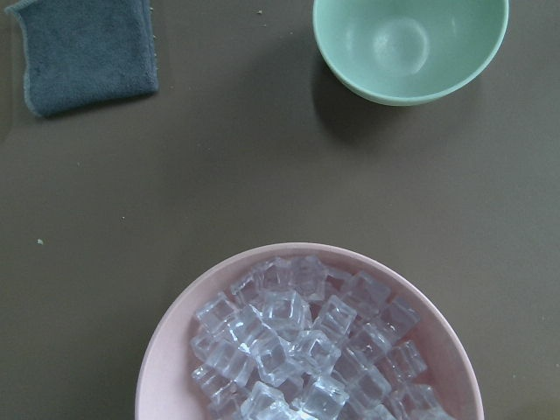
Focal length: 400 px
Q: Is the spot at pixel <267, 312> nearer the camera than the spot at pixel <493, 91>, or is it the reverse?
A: The spot at pixel <267, 312>.
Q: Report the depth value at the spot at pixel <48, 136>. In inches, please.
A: 14.9 inches.
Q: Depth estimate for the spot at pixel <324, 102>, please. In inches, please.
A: 13.7 inches.
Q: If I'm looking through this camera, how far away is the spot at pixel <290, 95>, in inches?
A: 13.8 inches.
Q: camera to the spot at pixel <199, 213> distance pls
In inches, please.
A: 13.9 inches.
